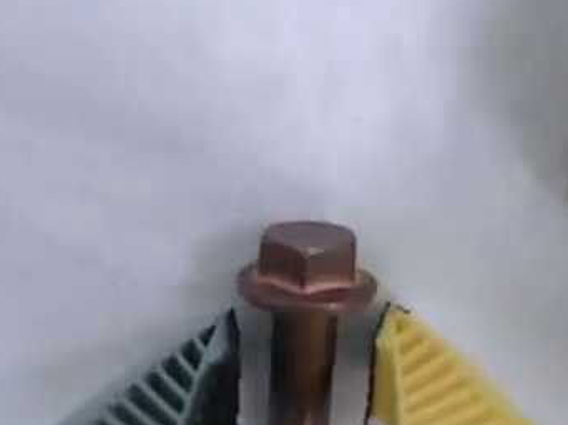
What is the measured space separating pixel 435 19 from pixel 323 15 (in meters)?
0.019

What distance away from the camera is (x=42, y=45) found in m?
0.121

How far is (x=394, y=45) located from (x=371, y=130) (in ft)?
0.048

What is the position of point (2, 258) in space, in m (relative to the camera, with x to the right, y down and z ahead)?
(-0.047, 0.008, 0.125)

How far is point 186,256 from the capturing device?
0.127 metres

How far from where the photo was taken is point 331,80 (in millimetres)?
125

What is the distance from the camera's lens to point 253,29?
0.404 feet

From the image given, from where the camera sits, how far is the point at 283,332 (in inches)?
4.59

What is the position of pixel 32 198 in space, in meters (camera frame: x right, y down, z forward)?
(-0.042, -0.002, 0.124)

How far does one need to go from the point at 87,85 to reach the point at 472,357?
8.1cm

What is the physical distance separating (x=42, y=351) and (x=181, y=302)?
2.5 cm

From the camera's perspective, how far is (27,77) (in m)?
0.122

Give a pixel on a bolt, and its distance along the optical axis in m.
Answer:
(304, 266), 0.110 m

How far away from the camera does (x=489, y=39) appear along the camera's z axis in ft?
0.413

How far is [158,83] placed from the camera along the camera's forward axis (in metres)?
0.123
